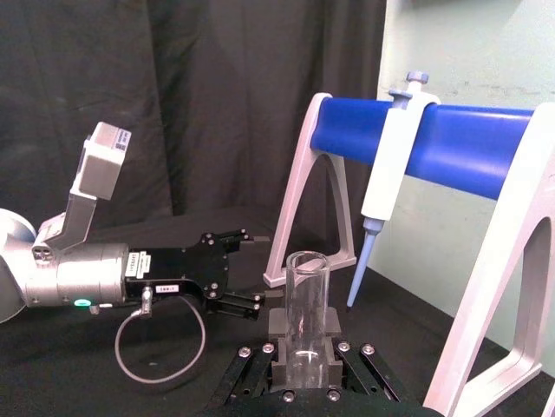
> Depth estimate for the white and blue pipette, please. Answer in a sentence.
The camera is 30.6 centimeters from the white and blue pipette.
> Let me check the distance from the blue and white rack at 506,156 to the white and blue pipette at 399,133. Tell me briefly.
approx 8.6 centimeters
